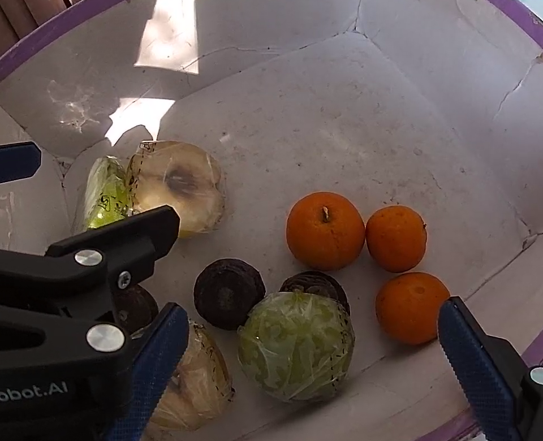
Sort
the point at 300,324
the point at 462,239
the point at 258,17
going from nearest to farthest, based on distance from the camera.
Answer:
the point at 300,324
the point at 462,239
the point at 258,17

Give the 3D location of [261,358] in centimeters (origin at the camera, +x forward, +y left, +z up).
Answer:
(15.4, 0.6, -6.4)

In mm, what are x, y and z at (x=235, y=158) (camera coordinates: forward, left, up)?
(244, 26, 44)

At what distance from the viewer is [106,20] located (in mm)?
181

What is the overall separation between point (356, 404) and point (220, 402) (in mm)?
68

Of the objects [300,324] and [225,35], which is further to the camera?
[225,35]

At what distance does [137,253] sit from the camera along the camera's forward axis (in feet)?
0.314

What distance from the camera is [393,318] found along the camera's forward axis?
0.546 feet

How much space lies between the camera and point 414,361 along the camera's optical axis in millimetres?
151

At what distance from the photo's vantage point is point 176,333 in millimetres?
99

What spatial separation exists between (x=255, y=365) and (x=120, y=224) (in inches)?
3.81

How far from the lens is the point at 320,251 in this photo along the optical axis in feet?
0.602

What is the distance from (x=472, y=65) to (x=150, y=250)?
229 mm

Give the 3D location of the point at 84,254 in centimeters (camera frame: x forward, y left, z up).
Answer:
(7.8, 4.7, -0.9)

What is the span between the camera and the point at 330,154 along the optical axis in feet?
0.782

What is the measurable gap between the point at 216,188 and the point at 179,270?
0.188 feet

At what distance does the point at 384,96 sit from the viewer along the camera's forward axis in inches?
9.96

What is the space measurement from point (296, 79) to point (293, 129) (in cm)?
5.1

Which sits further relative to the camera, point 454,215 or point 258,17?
point 258,17

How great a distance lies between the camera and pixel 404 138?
0.237m

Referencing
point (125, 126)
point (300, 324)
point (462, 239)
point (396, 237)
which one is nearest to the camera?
point (300, 324)

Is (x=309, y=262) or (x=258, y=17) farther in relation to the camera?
(x=258, y=17)

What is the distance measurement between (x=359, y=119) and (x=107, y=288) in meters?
0.221
